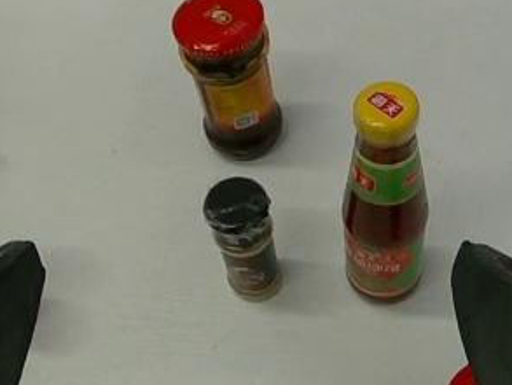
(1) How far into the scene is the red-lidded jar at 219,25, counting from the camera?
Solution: 47.2 centimetres, roughly.
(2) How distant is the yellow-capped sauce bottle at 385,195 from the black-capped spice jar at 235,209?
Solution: roughly 9.3 centimetres
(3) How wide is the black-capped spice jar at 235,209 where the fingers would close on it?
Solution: Around 3.5 centimetres, I'd say.
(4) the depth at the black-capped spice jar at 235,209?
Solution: Roughly 42.0 centimetres from the viewpoint.
